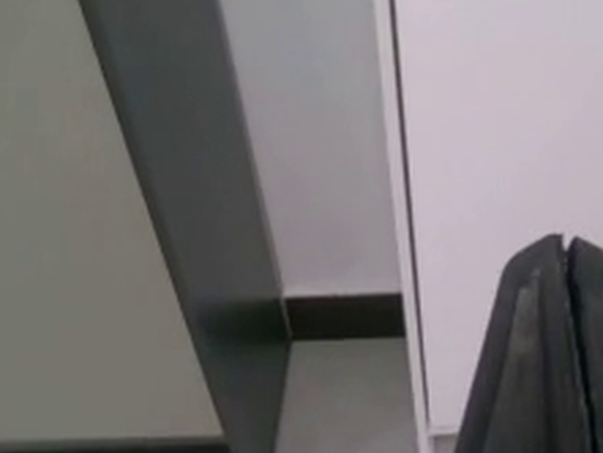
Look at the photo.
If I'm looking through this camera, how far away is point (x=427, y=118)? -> approximately 61.5 centimetres
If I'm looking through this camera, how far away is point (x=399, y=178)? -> approximately 64.7 centimetres
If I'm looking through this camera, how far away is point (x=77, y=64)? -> approximately 62.3 centimetres
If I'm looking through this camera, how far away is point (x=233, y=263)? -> approximately 88.9 centimetres
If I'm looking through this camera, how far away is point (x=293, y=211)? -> approximately 104.9 centimetres
